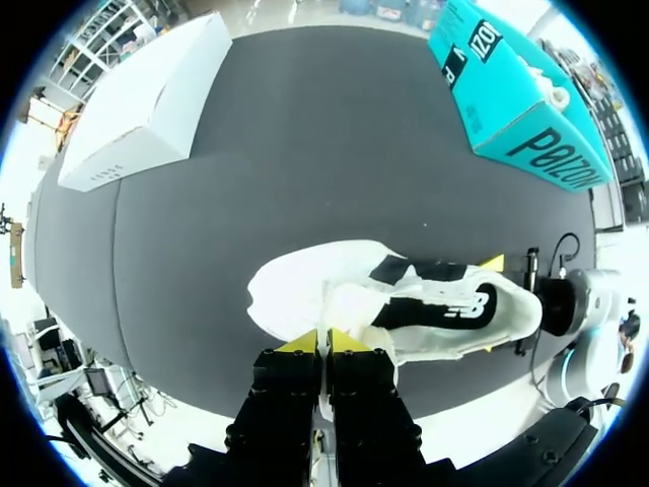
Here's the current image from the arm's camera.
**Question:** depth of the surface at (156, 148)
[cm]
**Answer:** It's 19.0 centimetres away.

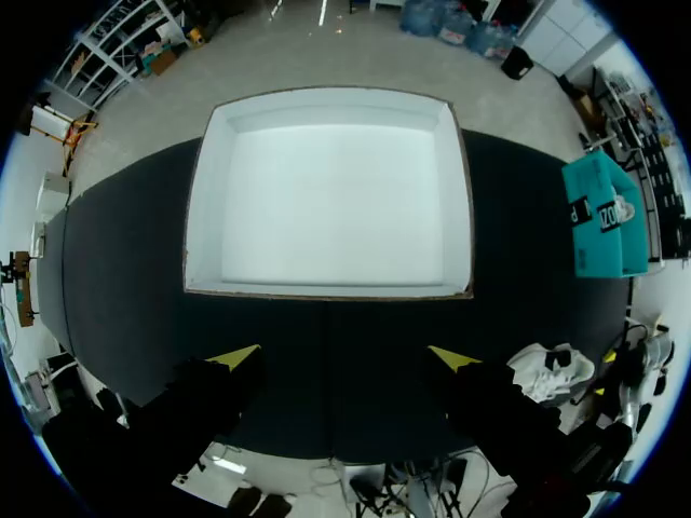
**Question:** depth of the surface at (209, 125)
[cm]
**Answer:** It's 25.8 centimetres away.

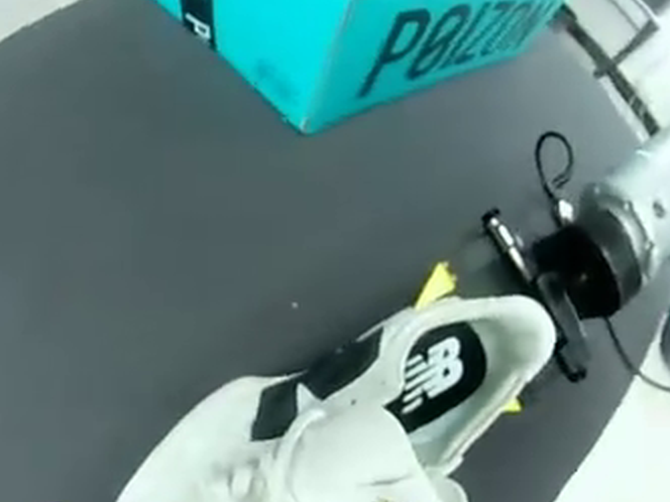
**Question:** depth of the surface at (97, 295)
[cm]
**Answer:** It's 26.0 centimetres away.

